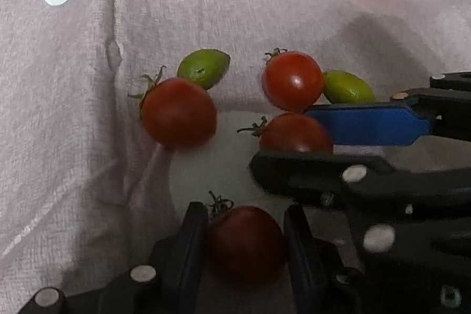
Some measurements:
width of the dark red tomato at x=176, y=113 ... 3 cm.
nearer item, the dark red tomato at x=176, y=113 vs the green fruit at x=205, y=65 ... The dark red tomato.
dist the dark red tomato at x=176, y=113 to the green fruit at x=205, y=65 ... 3 cm.
